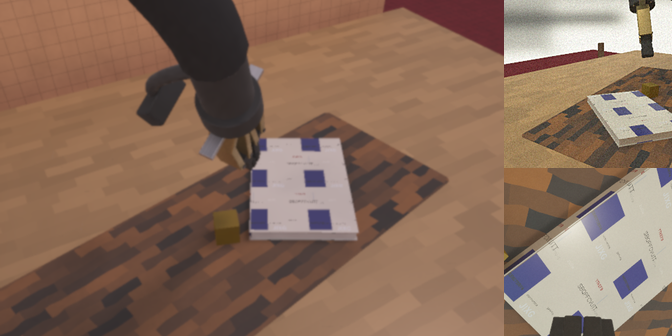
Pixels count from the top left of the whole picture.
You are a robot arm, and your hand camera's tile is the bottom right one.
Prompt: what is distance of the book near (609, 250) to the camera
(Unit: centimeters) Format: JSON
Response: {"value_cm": 20.6}

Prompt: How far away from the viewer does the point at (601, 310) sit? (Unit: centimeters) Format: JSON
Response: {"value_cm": 22.7}

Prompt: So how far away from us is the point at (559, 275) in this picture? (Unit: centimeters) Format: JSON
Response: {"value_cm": 18.9}

